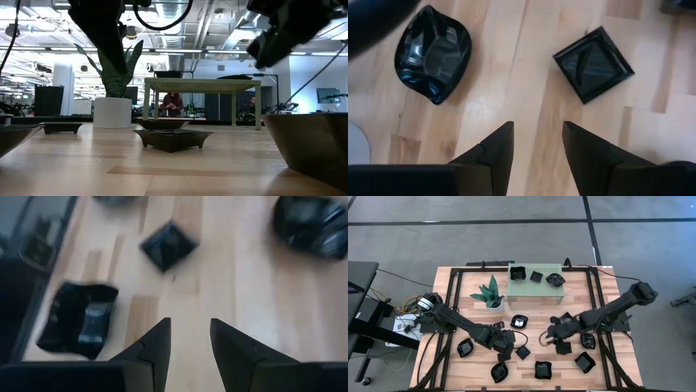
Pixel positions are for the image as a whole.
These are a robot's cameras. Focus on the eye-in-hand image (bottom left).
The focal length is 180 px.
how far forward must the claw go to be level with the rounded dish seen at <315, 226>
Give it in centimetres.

Along where the gripper points, the separation between its tips and the rounded dish seen at <315, 226> is 12.7 centimetres.

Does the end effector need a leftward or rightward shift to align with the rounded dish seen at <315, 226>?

To center on the rounded dish seen at <315, 226>, the arm must translate right.

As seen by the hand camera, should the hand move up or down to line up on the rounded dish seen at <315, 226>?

In the wrist camera image, pointing straight at the rounded dish seen at <315, 226> requires the gripper to move up.

